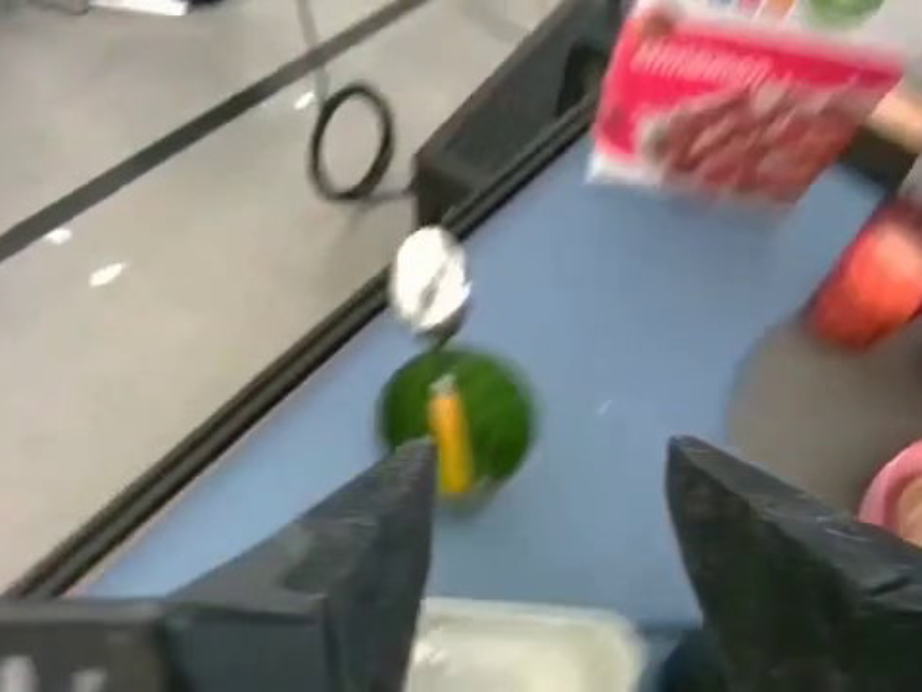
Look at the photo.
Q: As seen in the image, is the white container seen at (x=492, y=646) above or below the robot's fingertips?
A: below
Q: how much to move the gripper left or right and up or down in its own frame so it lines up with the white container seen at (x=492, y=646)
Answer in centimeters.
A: left by 2.0 cm, then down by 23.8 cm
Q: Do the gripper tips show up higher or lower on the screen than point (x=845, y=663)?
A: higher
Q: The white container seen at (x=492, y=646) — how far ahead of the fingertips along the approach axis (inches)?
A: 7.6 in
